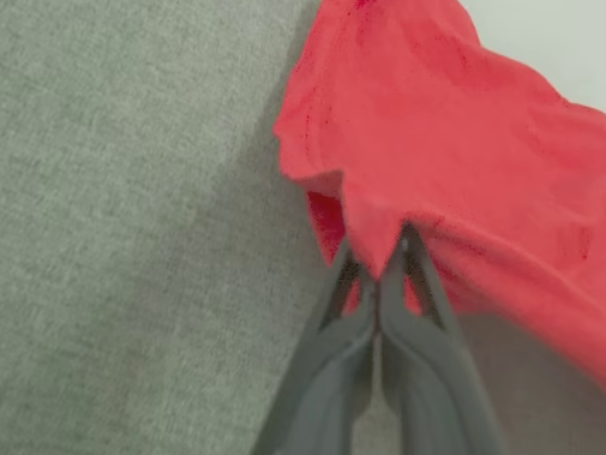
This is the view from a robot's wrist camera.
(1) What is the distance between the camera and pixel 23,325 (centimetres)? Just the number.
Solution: 13.9
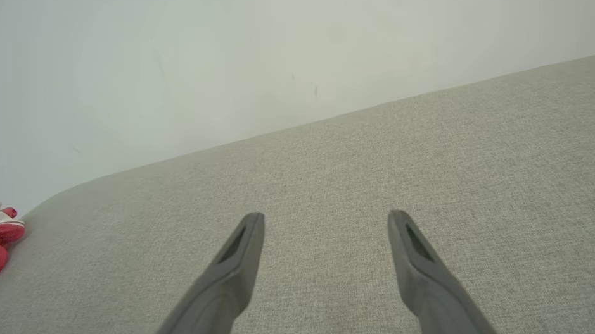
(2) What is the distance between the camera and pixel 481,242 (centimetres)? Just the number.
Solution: 17.7
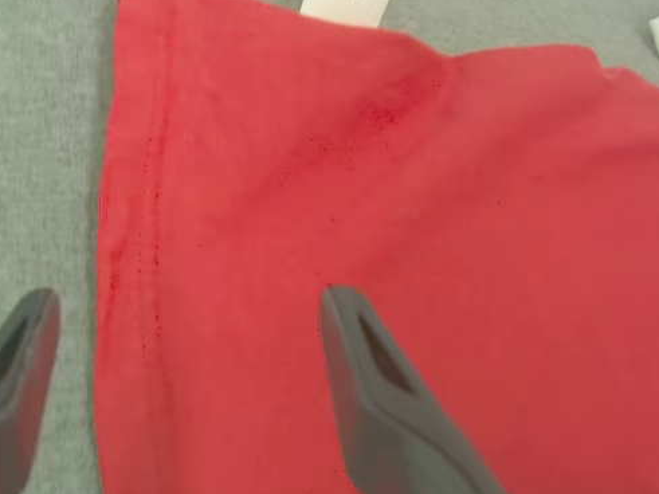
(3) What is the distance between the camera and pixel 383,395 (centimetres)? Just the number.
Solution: 8.6
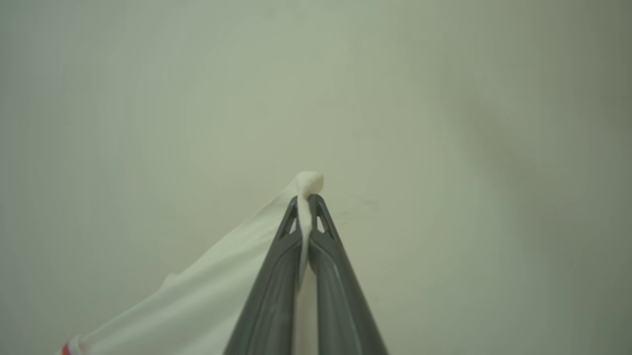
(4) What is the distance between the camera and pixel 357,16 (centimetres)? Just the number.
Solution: 38.5
